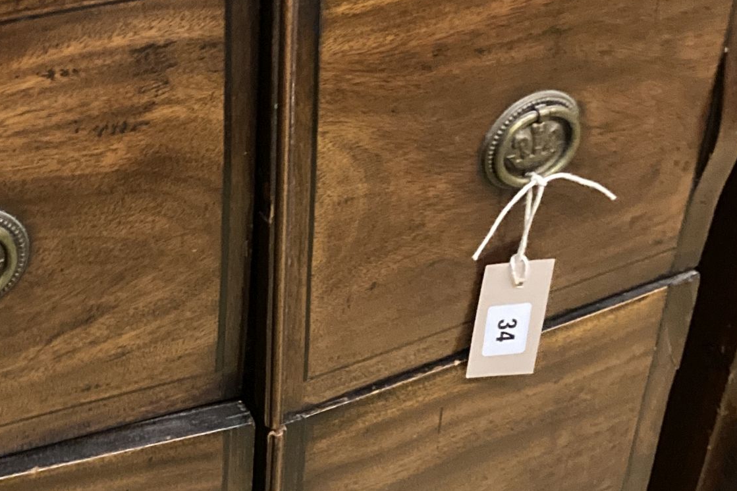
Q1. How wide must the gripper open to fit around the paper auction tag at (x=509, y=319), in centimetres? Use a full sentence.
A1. The span of the paper auction tag at (x=509, y=319) from edge to edge is 3 cm.

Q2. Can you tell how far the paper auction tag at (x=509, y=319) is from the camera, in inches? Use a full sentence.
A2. Measured from the camera, the paper auction tag at (x=509, y=319) is 47 in away.

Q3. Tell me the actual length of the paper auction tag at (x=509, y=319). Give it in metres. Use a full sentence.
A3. Measured along its longest side, the paper auction tag at (x=509, y=319) is about 0.06 m.

